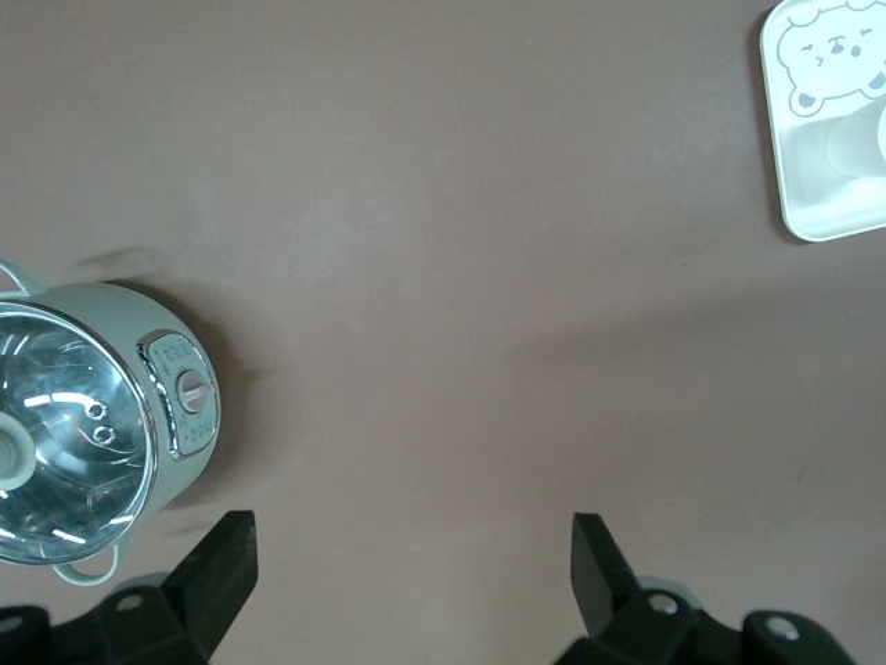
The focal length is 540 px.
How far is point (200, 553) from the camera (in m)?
0.127
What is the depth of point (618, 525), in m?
0.586
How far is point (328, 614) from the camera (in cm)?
62.8
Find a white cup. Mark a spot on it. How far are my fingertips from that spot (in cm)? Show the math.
Where the fingertips would meet: pixel (413, 541), depth ~ 16.4 cm
White cup: pixel (856, 142), depth ~ 45.4 cm
Forward = object depth - fingertip depth = 45.4 - 16.4 = 29.0 cm
Right of the fingertips ~ 35.9 cm
Down from the fingertips ~ -23.0 cm
Total distance = sqrt(forward**2 + right**2 + down**2) = sqrt(29.0**2 + 35.9**2 + (-23.0)**2) = 51.6 cm
